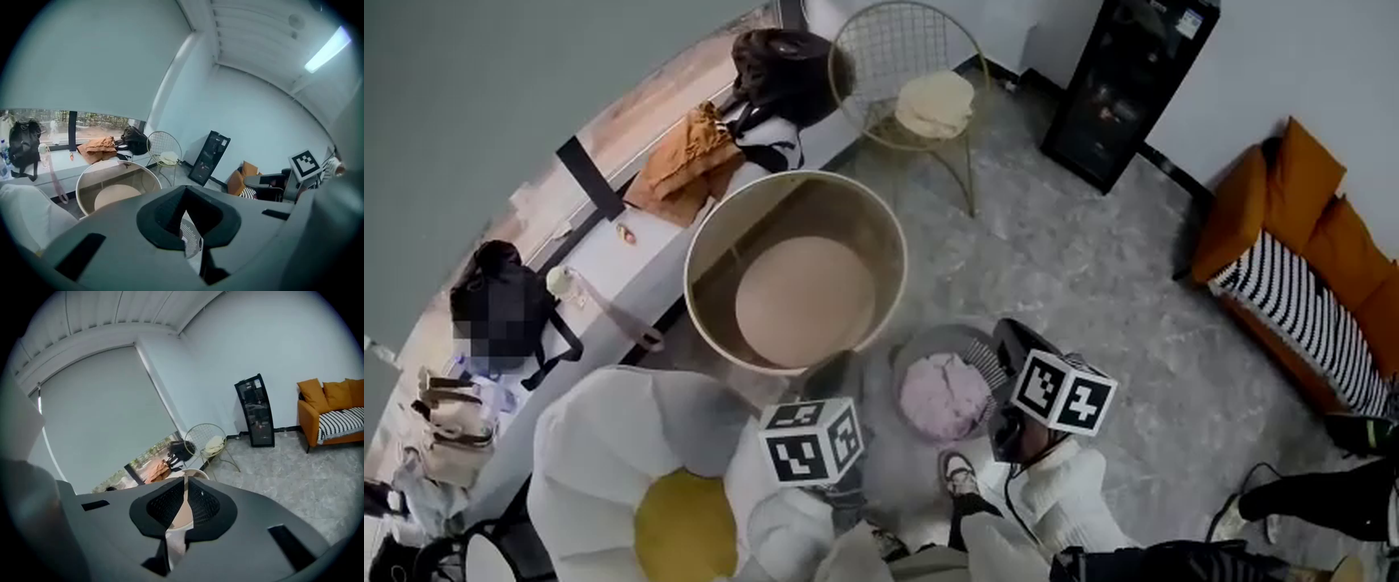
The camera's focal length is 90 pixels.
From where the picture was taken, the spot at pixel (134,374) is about 96.7 cm away.
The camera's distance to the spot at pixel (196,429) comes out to 129.6 cm.
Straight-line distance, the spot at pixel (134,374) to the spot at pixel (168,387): 57.0 cm.
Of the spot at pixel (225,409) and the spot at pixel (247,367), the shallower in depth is the spot at pixel (247,367).
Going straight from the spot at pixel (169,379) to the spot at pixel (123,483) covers 181.4 cm.
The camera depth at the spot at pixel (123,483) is 114.1 cm.
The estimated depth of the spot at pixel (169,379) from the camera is 108.3 cm.
